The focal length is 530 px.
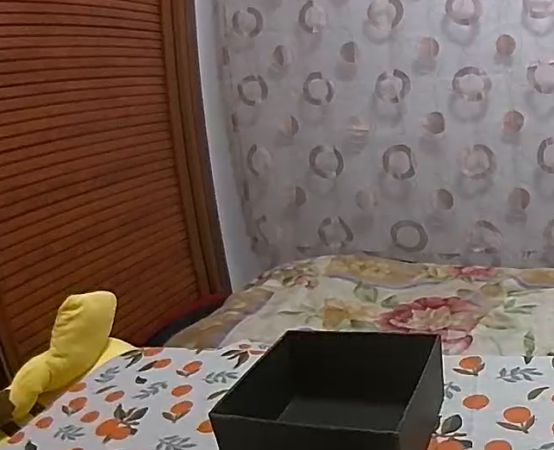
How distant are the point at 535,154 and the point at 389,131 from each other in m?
0.610

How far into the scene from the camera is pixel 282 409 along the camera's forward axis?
405 millimetres

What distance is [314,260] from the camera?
5.328 ft

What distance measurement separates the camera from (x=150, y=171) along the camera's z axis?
1.370 metres

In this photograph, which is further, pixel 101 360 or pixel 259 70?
pixel 259 70

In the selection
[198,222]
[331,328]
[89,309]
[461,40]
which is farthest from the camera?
[461,40]

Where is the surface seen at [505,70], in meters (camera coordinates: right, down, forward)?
(0.867, -0.649, 1.930)

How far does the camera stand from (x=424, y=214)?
7.182ft

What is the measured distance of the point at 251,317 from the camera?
1269 mm

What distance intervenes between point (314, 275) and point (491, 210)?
0.968m

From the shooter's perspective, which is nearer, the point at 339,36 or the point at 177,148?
the point at 177,148

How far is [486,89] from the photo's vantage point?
1978 millimetres

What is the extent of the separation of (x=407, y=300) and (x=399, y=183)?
3.129ft

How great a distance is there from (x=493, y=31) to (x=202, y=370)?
191.1 cm

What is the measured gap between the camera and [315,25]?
2.220 m

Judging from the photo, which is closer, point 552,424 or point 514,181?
point 552,424

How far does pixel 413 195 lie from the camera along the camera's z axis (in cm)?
219.6

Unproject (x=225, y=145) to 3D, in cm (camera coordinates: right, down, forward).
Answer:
(-25.4, -37.6, 250.5)

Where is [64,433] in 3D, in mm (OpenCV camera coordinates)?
(-211, 179, 447)

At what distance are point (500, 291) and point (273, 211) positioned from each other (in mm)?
1366

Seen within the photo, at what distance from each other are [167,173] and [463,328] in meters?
0.873

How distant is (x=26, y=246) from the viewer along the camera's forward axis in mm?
987

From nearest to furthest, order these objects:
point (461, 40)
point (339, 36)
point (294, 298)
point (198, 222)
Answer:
1. point (294, 298)
2. point (198, 222)
3. point (461, 40)
4. point (339, 36)
